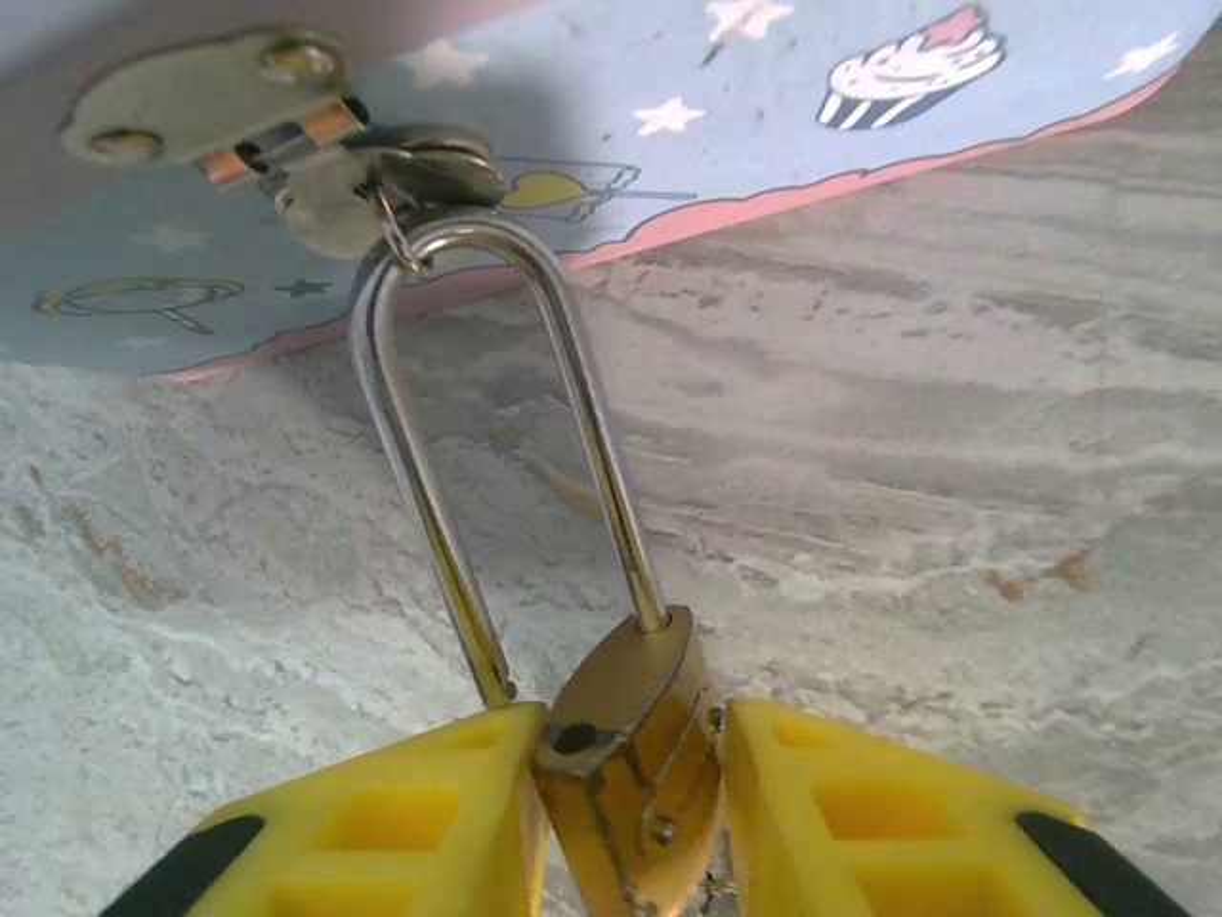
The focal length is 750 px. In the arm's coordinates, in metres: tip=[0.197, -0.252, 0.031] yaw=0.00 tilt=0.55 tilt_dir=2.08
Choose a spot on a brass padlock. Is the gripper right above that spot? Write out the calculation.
Brass padlock: at (621, 736)
Going straight down, the gripper lands at: (630, 741)
Error right in the picture ≈ 0.003 m
Error up in the picture ≈ 0.006 m
Picture right, in the arm's axes = (cos(yaw), sin(yaw)) = (cos(0.00), sin(0.00)) = (1.000, 0.000)
Picture up, in the arm's axes = (-sin(yaw), cos(yaw)) = (0.000, 1.000)
Move = error right · picture right + error up · picture up = 0.003 · (1.000, 0.000) + 0.006 · (0.000, 1.000) = (0.003, 0.006) m
Goal = tip + move = (0.197, -0.252) + (0.003, 0.006) = (0.200, -0.246) m
Length of the move = √(0.003² + 0.006²) = 0.007 m
Lined up (within 0.02 m)? 0.007 < 0.02, so yes
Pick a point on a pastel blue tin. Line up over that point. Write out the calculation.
Pastel blue tin: at (764, 115)
Going straight down, the gripper lands at: (630, 741)
Error right in the picture ≈ 0.019 m
Error up in the picture ≈ 0.067 m
Picture right, in the arm's axes = (cos(yaw), sin(yaw)) = (cos(0.00), sin(0.00)) = (1.000, 0.000)
Picture up, in the arm's axes = (-sin(yaw), cos(yaw)) = (0.000, 1.000)
Move = error right · picture right + error up · picture up = 0.019 · (1.000, 0.000) + 0.067 · (0.000, 1.000) = (0.019, 0.067) m
Goal = tip + move = (0.197, -0.252) + (0.019, 0.067) = (0.216, -0.185) m
Length of the move = √(0.019² + 0.067²) = 0.070 m
Lined up before the move (within 0.02 m)? 0.070 ≥ 0.02, so no
